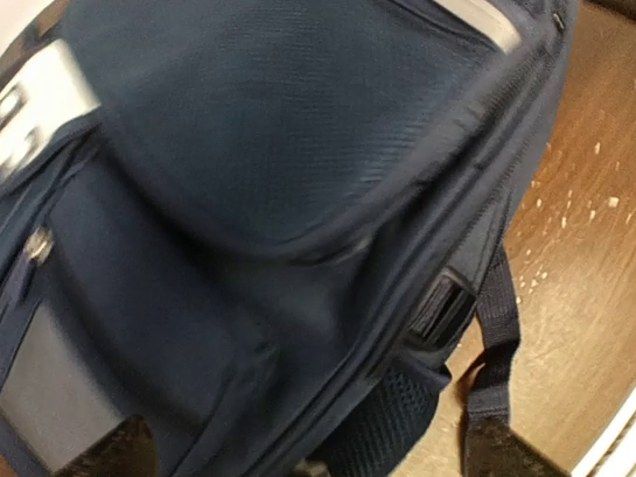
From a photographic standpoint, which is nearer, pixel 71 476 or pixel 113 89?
pixel 71 476

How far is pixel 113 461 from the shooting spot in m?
0.070

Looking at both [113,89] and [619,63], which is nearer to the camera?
[113,89]

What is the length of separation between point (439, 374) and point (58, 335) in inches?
6.20

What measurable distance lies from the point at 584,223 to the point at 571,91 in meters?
0.106

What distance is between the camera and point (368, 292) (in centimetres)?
11.0

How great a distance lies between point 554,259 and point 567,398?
89mm

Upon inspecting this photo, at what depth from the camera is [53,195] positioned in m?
0.137

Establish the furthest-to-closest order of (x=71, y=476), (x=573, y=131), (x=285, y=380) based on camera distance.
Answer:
(x=573, y=131) → (x=285, y=380) → (x=71, y=476)

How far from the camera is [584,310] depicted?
209 millimetres

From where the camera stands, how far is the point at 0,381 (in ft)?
0.469

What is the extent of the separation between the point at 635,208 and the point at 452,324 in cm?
19.5

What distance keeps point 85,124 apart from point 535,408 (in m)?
0.280

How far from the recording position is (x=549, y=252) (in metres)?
0.221

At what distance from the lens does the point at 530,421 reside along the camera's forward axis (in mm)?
198

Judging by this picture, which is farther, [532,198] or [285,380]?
[532,198]

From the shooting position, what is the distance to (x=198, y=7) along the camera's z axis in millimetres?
132

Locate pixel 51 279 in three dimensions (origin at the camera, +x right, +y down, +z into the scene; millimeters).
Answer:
(-105, 16, 130)

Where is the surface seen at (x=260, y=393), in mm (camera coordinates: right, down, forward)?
(-18, 48, 115)

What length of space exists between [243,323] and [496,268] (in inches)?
6.63

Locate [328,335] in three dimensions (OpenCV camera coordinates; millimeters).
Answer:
(3, 28, 113)

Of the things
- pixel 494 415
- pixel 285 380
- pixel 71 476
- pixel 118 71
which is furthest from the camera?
pixel 494 415

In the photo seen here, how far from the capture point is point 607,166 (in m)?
0.228
